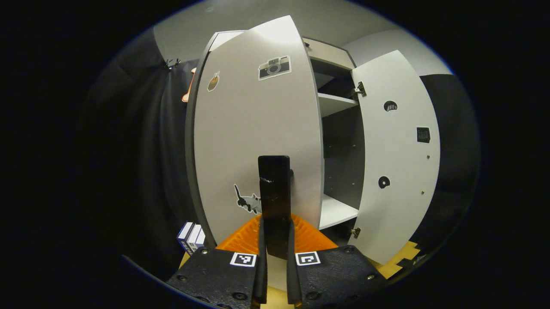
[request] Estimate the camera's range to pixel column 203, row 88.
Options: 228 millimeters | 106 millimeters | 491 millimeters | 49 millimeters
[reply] 228 millimeters
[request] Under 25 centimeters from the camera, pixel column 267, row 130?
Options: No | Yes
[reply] Yes
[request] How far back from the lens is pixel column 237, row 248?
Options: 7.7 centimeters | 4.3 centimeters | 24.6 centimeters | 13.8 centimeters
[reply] 7.7 centimeters
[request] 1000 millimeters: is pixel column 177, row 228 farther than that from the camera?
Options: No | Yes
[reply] No
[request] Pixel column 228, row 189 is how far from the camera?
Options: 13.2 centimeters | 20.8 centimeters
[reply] 20.8 centimeters
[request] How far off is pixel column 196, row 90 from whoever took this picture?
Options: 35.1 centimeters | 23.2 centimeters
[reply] 23.2 centimeters
